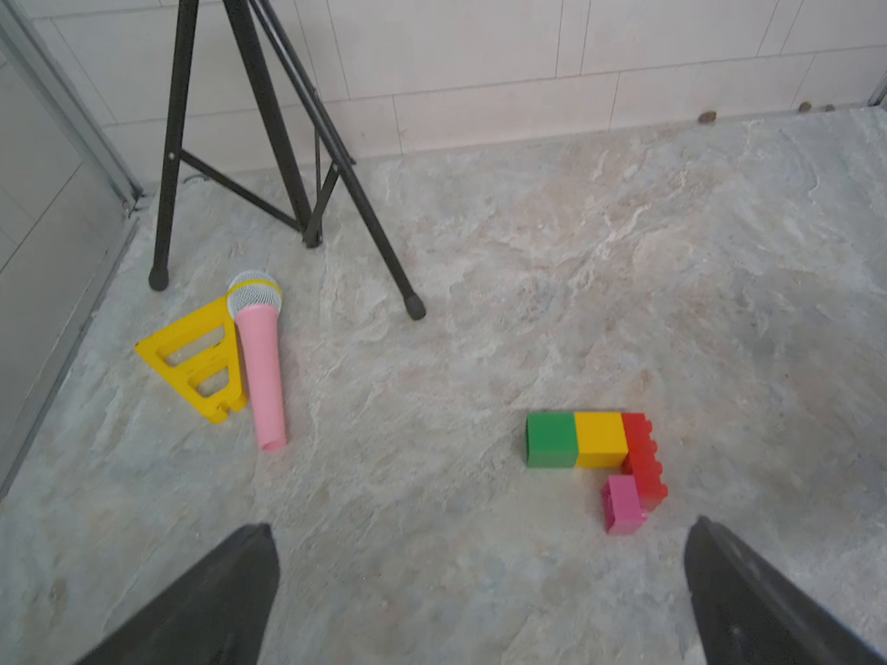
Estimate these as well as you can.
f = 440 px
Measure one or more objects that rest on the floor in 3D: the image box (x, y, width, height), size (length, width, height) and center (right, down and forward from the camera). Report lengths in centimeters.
1. pink block: [602, 475, 45, 60]; [3.0, 2.5, 2.8]; [13.1, 11.9, 32.7] cm
2. yellow block: [575, 412, 53, 56]; [3.7, 3.1, 2.8]; [12.4, 8.1, 35.5] cm
3. pink microphone: [227, 270, 60, 181]; [16.2, 4.4, 4.6]; [-16.1, 1.5, 42.5] cm

